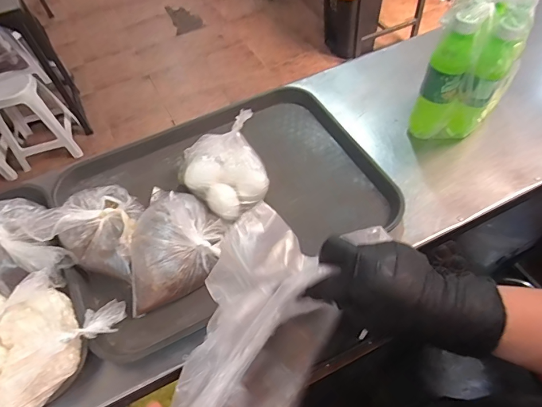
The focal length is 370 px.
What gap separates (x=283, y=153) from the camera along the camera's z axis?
634 mm

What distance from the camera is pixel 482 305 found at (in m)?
0.292

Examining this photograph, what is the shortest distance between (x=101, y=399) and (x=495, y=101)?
68.6 centimetres

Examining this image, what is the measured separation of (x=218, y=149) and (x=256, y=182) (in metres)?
0.069

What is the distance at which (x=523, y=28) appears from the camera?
47.9 cm

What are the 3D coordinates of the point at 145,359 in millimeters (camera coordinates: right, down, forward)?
(-150, 189, 441)

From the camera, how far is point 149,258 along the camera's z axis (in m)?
0.461

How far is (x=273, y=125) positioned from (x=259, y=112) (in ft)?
0.128

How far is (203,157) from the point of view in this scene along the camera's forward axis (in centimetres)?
51.9

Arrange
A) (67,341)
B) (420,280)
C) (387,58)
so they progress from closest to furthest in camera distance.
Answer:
(420,280)
(67,341)
(387,58)

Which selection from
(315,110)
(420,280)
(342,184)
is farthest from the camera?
(315,110)

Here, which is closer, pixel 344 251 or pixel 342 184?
pixel 344 251

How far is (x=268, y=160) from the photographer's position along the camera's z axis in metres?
0.631

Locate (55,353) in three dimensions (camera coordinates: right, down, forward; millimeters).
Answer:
(-226, 160, 391)

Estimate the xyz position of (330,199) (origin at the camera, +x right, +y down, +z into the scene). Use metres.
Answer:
(0.091, -0.004, 0.574)

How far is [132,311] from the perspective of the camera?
1.533ft

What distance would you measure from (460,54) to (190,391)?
0.528 meters

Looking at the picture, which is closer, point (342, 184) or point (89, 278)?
point (89, 278)

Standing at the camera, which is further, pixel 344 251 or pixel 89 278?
pixel 89 278

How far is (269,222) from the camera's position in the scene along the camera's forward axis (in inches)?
14.19

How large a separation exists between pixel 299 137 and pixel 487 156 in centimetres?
30.0

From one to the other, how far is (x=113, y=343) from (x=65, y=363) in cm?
6.2

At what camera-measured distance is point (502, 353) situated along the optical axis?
1.045 ft
